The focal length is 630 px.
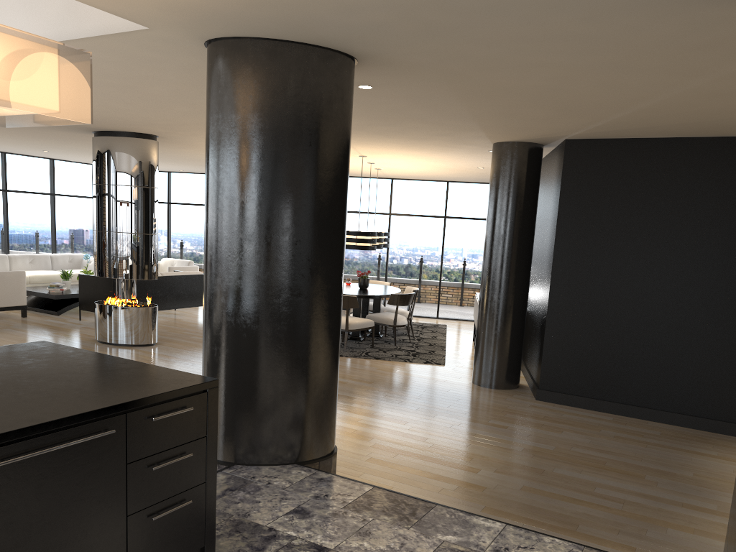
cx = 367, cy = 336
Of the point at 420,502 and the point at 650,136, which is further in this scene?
the point at 650,136

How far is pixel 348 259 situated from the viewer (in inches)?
512

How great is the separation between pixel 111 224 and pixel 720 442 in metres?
7.31

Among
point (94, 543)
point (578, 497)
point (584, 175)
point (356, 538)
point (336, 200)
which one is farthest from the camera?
point (584, 175)

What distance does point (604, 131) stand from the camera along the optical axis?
19.3ft

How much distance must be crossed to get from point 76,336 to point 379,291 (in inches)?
175

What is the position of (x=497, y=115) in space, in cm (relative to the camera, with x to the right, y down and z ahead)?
(110, -189, 540)

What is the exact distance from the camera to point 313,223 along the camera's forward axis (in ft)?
12.5

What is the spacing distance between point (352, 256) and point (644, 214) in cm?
747

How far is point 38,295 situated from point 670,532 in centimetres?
1015

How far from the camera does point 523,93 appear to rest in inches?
178

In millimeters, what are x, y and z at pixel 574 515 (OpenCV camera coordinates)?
(1315, 1139, 4039)

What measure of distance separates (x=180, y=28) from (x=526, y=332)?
19.6ft

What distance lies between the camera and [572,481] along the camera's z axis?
15.1 ft

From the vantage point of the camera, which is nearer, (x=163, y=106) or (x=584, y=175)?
(x=163, y=106)

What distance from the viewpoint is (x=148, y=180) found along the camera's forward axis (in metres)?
8.10

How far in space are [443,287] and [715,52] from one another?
9506 mm

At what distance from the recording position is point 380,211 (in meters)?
12.8

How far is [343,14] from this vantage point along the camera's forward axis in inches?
121

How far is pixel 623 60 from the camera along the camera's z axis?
3554 mm

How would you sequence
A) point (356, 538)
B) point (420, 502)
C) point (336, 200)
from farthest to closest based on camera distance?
point (336, 200), point (420, 502), point (356, 538)

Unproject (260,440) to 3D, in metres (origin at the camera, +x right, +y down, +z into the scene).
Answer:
(-0.67, 0.64, 3.95)

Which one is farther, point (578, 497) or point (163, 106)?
point (163, 106)
